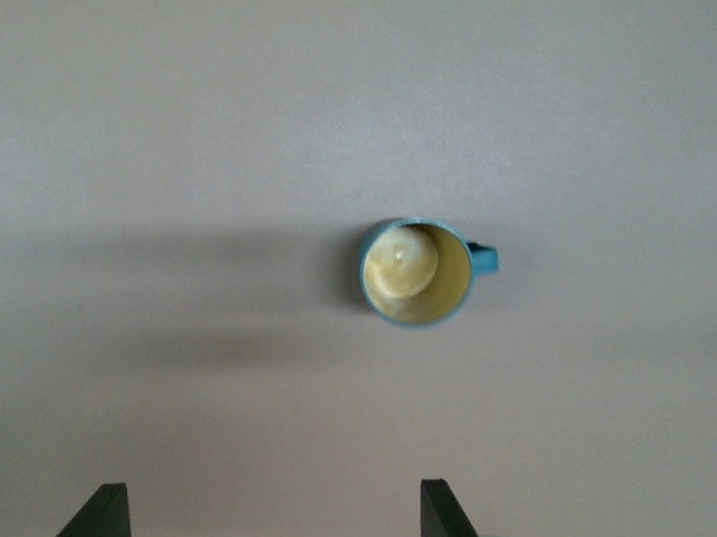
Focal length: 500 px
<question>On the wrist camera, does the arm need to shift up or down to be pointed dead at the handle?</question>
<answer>up</answer>
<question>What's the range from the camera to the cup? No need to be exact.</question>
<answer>45cm</answer>
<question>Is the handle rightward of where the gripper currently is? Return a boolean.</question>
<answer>true</answer>
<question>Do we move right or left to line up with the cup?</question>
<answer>right</answer>
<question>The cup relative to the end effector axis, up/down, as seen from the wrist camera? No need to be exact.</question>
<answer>6cm up</answer>
